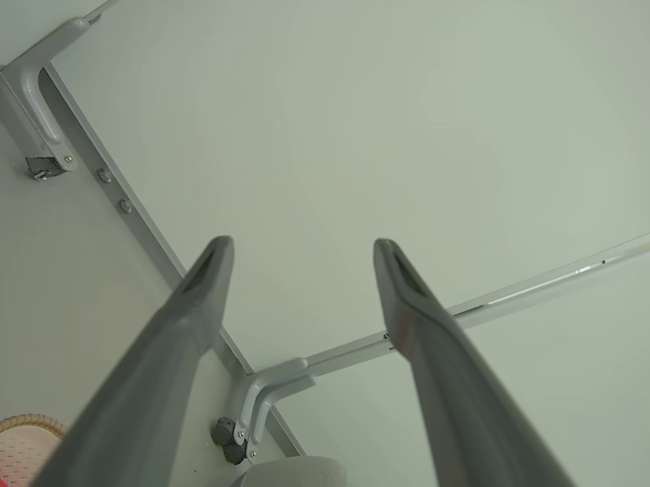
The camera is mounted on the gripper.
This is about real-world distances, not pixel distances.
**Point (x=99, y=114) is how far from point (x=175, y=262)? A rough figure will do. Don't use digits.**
thirty-eight centimetres

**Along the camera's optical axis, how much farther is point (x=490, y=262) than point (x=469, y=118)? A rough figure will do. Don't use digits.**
fifteen centimetres

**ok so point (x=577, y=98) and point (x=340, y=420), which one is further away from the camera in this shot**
point (x=340, y=420)

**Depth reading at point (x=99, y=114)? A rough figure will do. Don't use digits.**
seventy centimetres

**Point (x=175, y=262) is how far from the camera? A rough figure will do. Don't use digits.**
eighty-five centimetres

